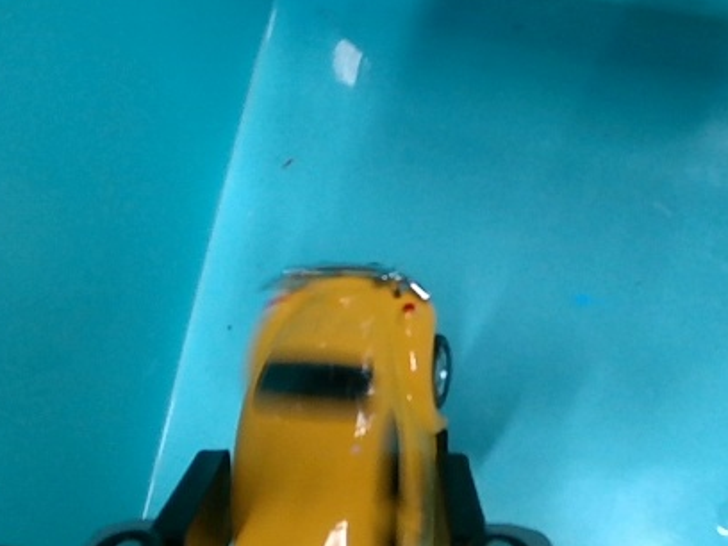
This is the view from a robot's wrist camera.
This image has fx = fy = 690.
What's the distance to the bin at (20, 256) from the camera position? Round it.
about 14 cm
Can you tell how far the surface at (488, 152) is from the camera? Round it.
about 18 cm
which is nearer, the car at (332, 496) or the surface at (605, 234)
the car at (332, 496)
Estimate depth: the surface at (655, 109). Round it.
about 16 cm
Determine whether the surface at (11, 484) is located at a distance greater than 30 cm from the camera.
no
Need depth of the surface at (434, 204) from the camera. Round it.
about 18 cm
